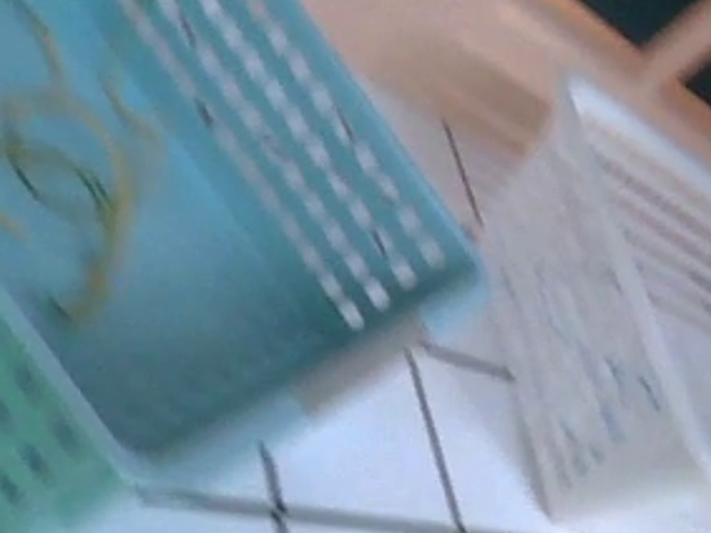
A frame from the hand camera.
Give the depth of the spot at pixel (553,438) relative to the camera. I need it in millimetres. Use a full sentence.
The camera sees the spot at pixel (553,438) at a depth of 471 mm.
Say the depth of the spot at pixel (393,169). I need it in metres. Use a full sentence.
From the lens, the spot at pixel (393,169) is about 0.400 m away.
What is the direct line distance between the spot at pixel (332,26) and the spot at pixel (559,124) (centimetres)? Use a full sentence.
As the crow flies, the spot at pixel (332,26) to the spot at pixel (559,124) is 14.6 cm.
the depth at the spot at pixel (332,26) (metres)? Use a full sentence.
The spot at pixel (332,26) is at a depth of 0.578 m.
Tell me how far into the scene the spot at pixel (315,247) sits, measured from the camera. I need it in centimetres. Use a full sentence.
The estimated depth of the spot at pixel (315,247) from the camera is 42.2 cm.
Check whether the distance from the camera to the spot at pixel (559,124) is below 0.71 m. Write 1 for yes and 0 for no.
1
